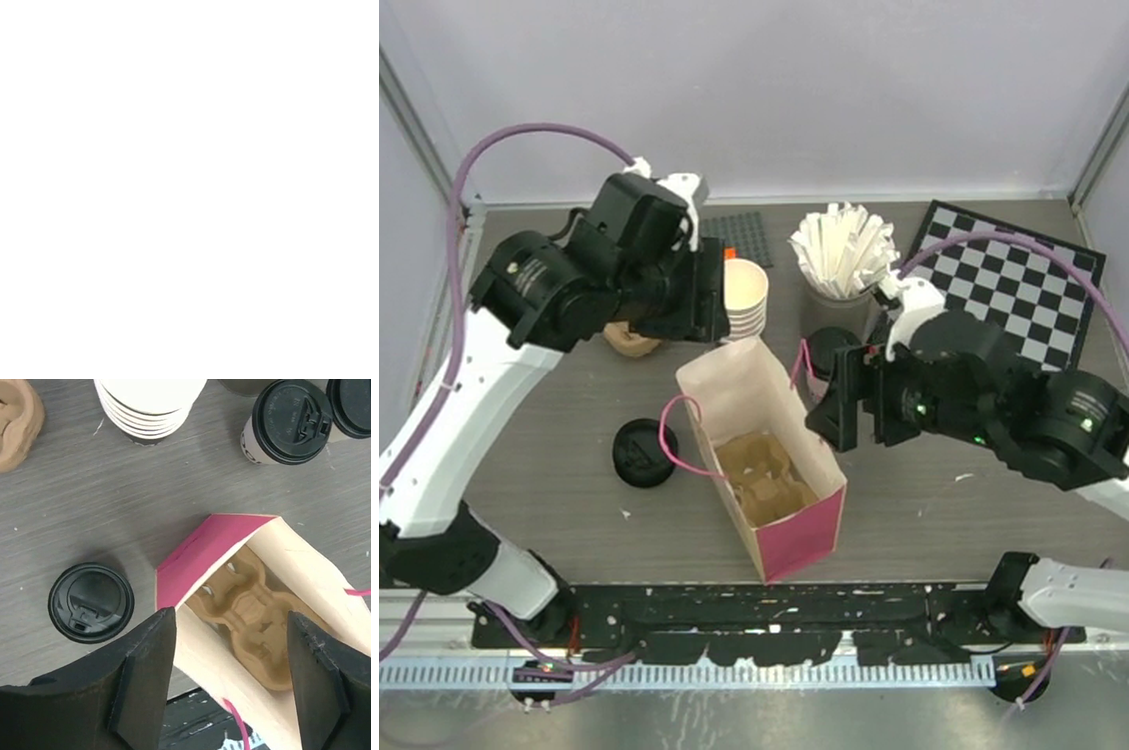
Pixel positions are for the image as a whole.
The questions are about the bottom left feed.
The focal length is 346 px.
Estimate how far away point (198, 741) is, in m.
0.51
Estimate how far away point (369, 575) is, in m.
0.55
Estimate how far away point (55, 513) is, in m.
0.42
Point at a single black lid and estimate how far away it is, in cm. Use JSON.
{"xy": [91, 603], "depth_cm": 40.3}
